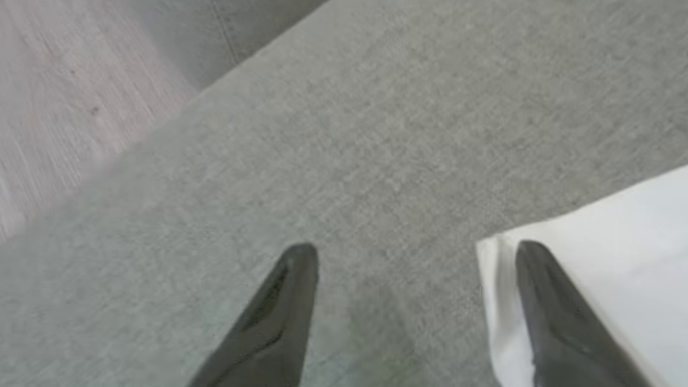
The spot at (190,323) is more remote from the camera than the spot at (247,382) by 48 millimeters.
In the real scene, the spot at (262,264) and the spot at (190,323) are separated by 21 millimeters, point to point.
The segment joining the spot at (20,126) and the spot at (633,62) has a length of 728 millimeters.
Between the spot at (262,264) and the spot at (543,323), the one more in the foreground is the spot at (543,323).
From the lens, the spot at (633,62) is about 115 millimeters away.
Taking depth into account, the spot at (287,9) and the spot at (247,382) are 249 millimeters apart.
The spot at (20,126) appears at a camera distance of 674 millimeters.
